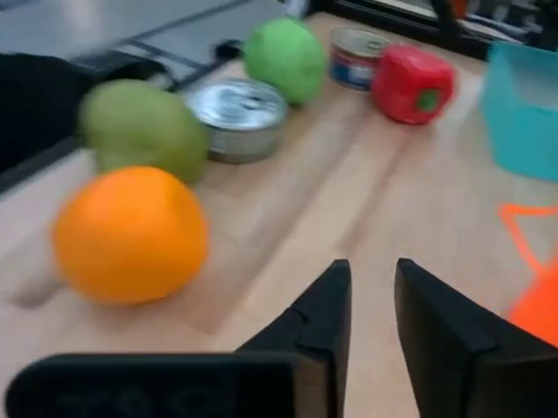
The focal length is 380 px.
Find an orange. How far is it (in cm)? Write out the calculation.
Location: (129, 237)
Edges: (104, 174), (155, 299)
Apparent size = sqrt((155 - 104)**2 + (299 - 174)**2) = 135 px
Actual size ~ 6.8 cm
Distance from the camera = focal length * actual size / apparent size = 380 * 6.8 / 135 = 19.1 cm
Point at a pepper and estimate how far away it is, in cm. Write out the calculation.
Location: (414, 86)
Edges: (377, 73), (449, 99)
Apparent size = sqrt((449 - 377)**2 + (99 - 73)**2) = 77 px
Actual size ~ 8.1 cm
Distance from the camera = focal length * actual size / apparent size = 380 * 8.1 / 77 = 40.0 cm
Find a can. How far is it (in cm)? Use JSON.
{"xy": [237, 105], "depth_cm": 32.2}
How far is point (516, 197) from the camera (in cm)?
34.6
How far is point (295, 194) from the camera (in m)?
0.303
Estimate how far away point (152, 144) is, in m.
0.240
